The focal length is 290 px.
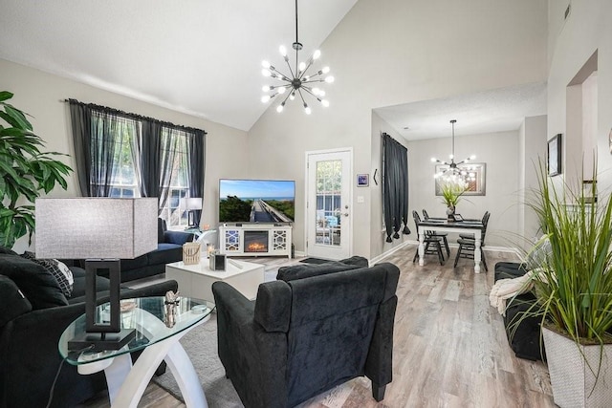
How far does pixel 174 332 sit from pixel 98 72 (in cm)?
421

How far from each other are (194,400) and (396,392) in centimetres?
119

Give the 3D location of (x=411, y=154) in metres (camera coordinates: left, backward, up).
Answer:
(-2.72, -7.49, 1.28)

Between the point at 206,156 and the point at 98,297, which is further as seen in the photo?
the point at 206,156

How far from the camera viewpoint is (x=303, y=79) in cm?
349

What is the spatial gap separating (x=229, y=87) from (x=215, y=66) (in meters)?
0.54

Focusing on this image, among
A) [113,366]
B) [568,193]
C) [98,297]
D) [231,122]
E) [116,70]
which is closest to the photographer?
[113,366]

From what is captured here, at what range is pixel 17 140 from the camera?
2762 mm

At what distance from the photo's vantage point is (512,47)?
159 inches

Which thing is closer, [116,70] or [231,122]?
[116,70]

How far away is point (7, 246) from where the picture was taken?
8.82 ft

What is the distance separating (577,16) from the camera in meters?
2.71

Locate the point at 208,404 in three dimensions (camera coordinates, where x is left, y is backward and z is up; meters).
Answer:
(0.56, -1.69, -1.17)

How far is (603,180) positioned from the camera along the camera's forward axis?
2.18 m

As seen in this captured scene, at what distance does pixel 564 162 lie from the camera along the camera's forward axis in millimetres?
3172

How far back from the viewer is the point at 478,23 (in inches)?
165

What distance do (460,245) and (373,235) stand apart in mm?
1584

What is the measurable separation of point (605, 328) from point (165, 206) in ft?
17.8

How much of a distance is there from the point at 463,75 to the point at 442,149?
301cm

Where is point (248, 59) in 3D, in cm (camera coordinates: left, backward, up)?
(100, -502, 249)

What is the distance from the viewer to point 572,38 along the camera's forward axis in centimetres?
284

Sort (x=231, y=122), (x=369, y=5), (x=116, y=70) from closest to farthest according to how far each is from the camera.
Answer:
(x=116, y=70) → (x=369, y=5) → (x=231, y=122)

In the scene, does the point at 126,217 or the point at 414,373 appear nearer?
the point at 126,217
